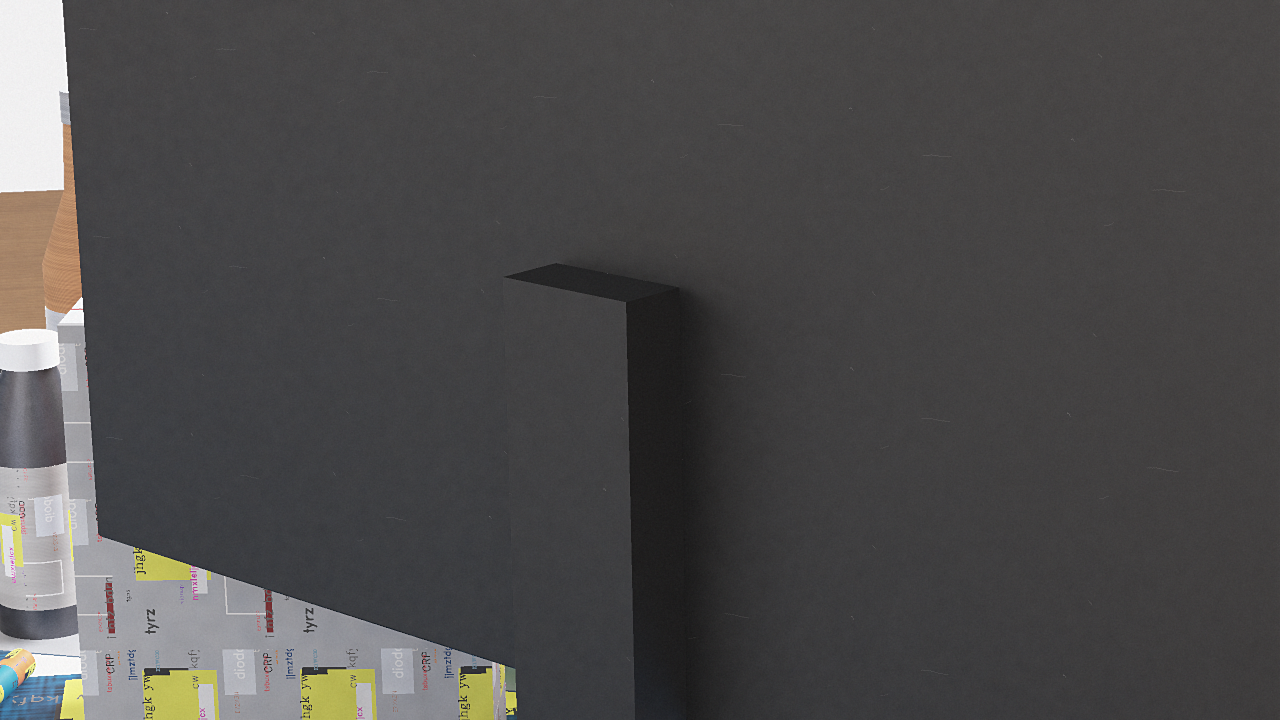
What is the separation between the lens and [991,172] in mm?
917

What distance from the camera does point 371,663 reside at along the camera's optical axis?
131.6 centimetres

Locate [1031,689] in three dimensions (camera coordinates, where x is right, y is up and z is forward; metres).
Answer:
(0.117, -0.099, 0.947)

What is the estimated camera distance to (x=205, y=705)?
1324 mm

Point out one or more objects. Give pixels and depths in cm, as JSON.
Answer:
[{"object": "bottle", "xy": [34, 492], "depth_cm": 150.3}]

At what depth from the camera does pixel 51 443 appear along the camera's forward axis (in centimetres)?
150.0

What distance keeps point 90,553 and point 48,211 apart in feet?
15.220

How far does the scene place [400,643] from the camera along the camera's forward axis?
1.314m

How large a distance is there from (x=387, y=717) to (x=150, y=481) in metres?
0.163

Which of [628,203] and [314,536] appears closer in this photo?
[628,203]

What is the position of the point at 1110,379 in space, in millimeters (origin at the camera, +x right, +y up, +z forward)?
(135, -6, 903)

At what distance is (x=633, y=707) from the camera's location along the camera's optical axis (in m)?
1.029

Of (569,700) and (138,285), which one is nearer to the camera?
(569,700)

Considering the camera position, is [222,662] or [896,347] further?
[222,662]

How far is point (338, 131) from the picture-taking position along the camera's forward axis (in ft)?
3.643

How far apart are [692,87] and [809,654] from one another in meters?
0.184

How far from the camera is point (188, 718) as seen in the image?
1326 mm

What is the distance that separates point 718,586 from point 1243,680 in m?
0.199
